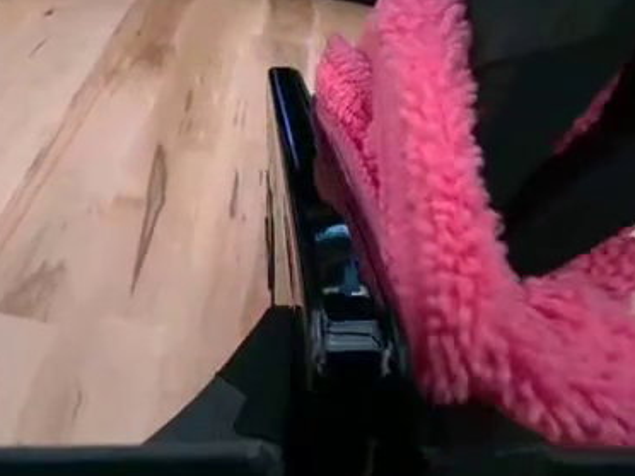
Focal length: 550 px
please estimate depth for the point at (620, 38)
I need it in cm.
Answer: roughly 7.1 centimeters
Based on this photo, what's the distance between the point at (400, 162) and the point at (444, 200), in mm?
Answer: roughly 8 millimeters
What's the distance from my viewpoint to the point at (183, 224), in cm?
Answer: roughly 27.4 centimeters
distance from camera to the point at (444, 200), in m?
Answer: roughly 0.070 meters
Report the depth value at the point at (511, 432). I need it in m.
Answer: roughly 0.062 meters
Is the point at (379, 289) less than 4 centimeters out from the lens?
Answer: nope
